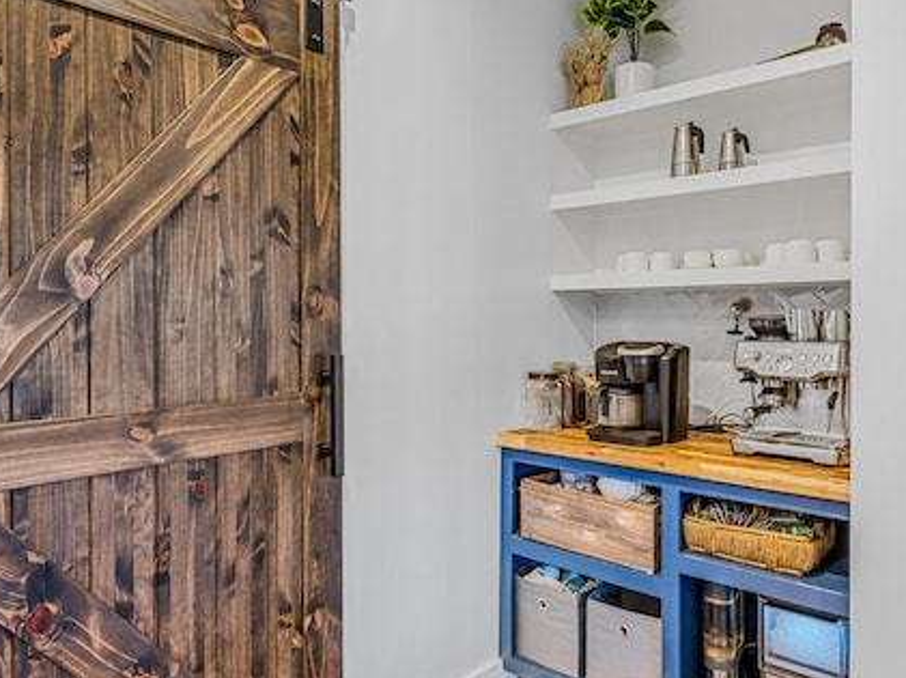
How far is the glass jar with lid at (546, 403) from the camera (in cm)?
239.1
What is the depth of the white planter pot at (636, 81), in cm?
245.3
